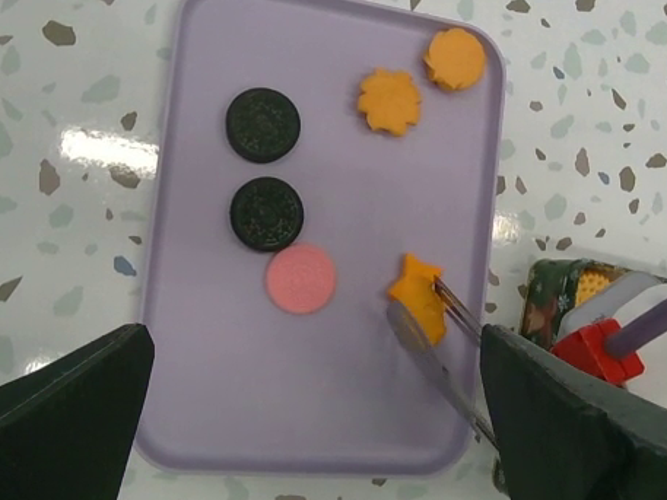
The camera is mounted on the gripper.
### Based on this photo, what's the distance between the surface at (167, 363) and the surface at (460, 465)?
21.0 centimetres

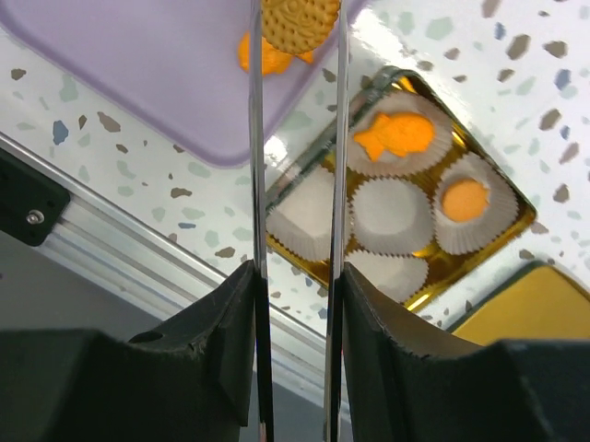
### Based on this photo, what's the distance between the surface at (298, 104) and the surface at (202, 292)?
21.4 centimetres

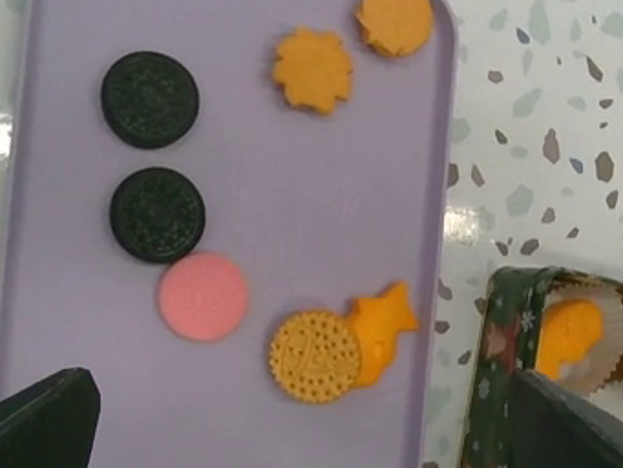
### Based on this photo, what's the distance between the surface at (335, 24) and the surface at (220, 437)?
22.5 centimetres

